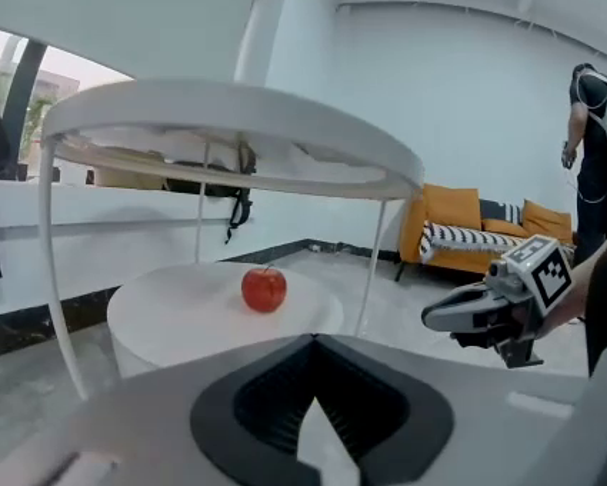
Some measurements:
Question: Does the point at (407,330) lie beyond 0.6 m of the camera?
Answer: yes

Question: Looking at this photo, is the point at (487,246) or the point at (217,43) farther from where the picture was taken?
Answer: point at (487,246)

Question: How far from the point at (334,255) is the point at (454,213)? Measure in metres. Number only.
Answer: 1.05

